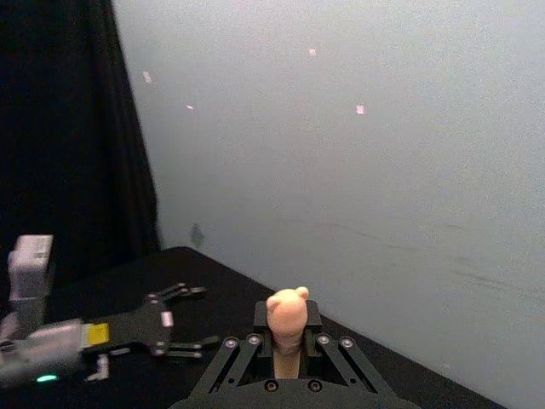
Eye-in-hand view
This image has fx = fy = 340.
Input: Relative to the camera, is pixel (467, 281) farther off than the knob at (287, 314)?
Output: yes
Input: Relative to the camera, is pixel (175, 269) farther off than pixel (309, 97)?
Output: yes
Input: Relative to the camera, is pixel (473, 268) farther off than pixel (536, 83)?
Output: yes
Input: Relative to the camera, is pixel (325, 142) farther off than pixel (180, 170)?
Output: no
